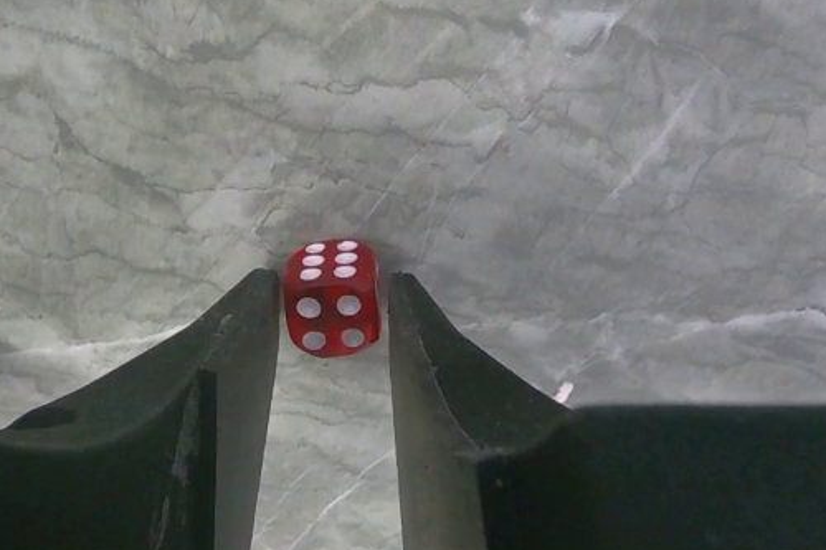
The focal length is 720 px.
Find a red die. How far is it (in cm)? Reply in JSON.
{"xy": [331, 268], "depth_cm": 13.9}
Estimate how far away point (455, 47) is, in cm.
13.1
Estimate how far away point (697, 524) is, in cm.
3.0
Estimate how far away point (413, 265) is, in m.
0.150
